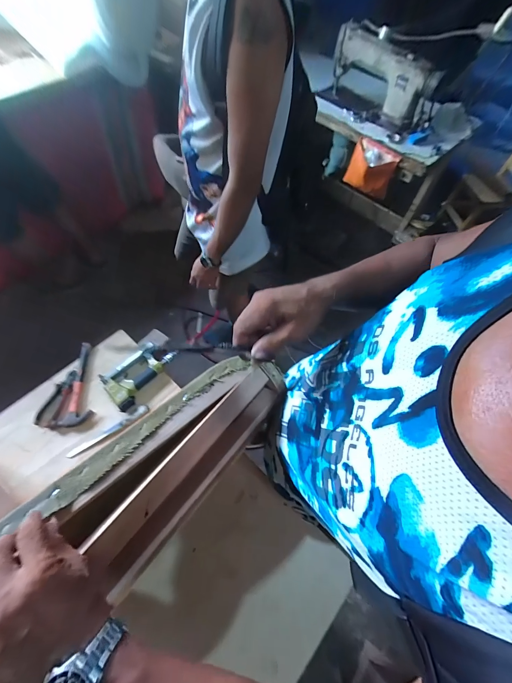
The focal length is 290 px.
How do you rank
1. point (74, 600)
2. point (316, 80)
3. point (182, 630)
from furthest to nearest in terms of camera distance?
1. point (316, 80)
2. point (182, 630)
3. point (74, 600)

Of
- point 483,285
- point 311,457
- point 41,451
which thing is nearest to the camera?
point 483,285

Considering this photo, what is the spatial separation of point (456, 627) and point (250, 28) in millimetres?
760

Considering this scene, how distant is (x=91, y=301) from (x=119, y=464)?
1.76m

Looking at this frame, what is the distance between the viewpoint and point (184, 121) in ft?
2.29

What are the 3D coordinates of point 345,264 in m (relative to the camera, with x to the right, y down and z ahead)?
(0.700, -0.600, 2.258)

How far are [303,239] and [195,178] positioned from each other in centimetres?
119.0

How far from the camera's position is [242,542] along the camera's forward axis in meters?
0.74

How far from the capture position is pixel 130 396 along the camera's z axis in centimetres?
85.3

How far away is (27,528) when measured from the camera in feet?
0.91

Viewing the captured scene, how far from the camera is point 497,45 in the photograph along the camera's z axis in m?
1.04

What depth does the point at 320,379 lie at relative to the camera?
1.274 feet

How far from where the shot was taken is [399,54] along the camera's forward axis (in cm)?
105.8

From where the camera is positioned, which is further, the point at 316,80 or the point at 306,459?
the point at 316,80

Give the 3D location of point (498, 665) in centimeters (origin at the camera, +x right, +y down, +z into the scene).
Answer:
(12.2, 16.4, 14.7)

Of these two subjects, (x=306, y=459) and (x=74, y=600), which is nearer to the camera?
(x=74, y=600)

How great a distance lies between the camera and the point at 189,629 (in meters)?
0.64

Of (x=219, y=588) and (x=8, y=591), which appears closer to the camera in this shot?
(x=8, y=591)

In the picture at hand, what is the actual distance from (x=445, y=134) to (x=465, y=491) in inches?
61.68

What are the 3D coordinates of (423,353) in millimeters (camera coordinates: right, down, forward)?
(138, 10, 238)

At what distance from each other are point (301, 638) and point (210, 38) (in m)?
1.25

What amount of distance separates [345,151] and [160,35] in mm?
1133

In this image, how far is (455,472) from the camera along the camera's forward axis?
182mm
